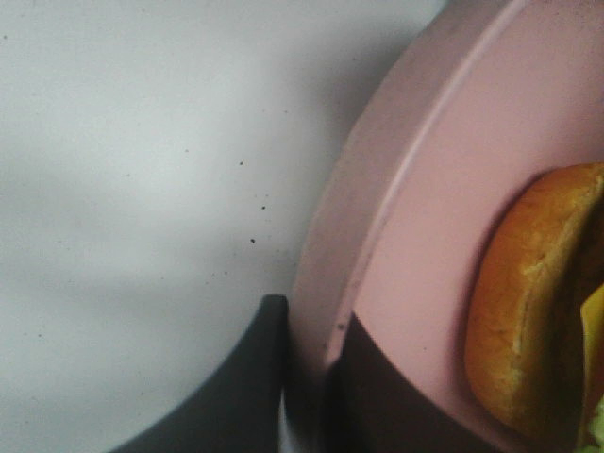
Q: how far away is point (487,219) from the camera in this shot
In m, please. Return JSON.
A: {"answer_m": 0.143}
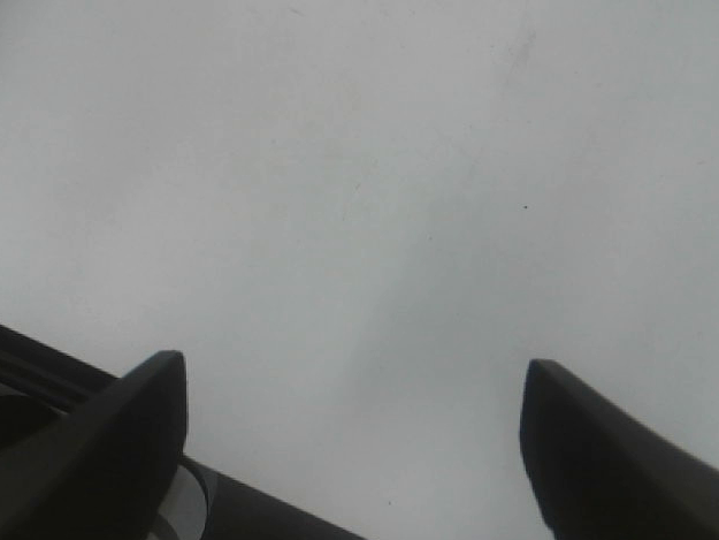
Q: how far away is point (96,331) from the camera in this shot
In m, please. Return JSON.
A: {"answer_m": 0.329}
